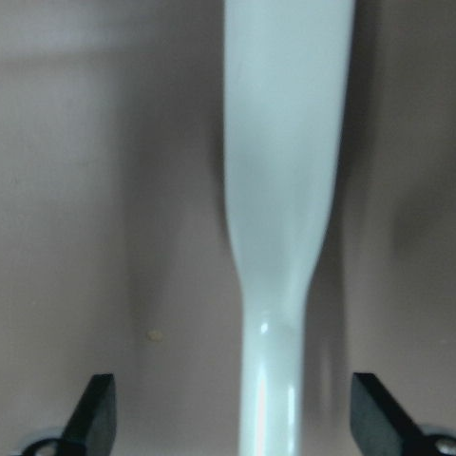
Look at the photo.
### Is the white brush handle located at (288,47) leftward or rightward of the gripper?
Right

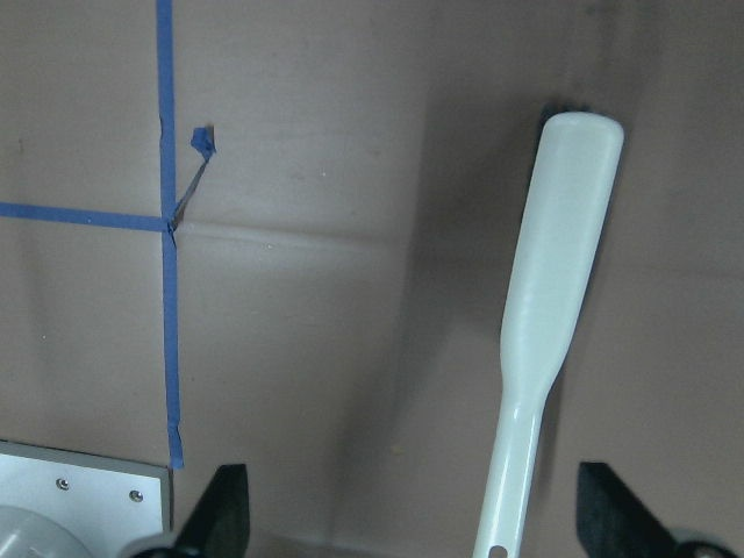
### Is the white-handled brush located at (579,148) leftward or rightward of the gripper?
Right

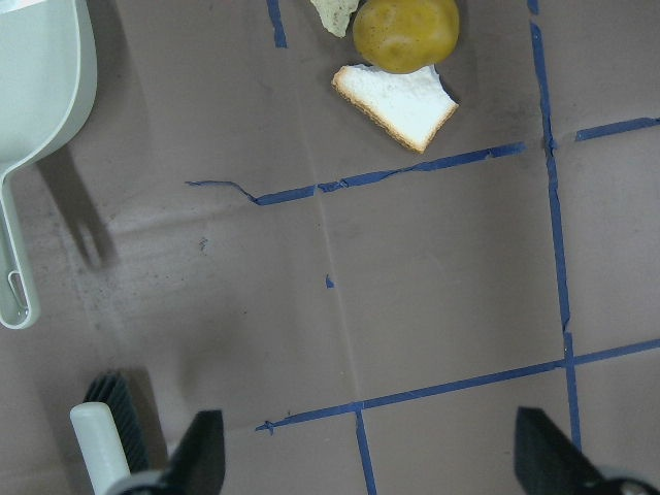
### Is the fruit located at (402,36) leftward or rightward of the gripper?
Right

